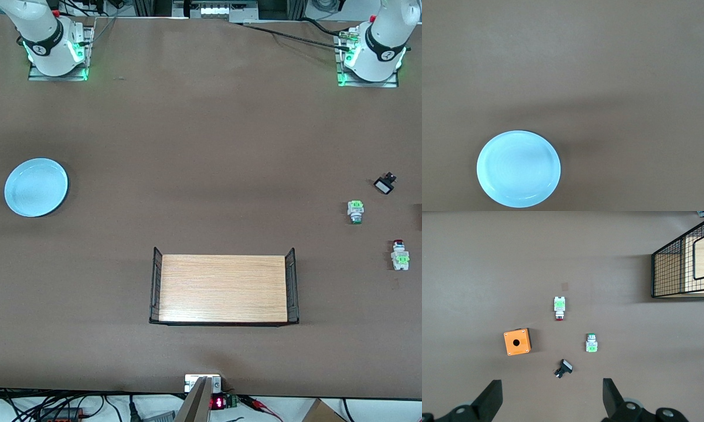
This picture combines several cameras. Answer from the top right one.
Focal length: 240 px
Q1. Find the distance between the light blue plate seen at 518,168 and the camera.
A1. 54.5cm

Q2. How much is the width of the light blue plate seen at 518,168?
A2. 18.7cm

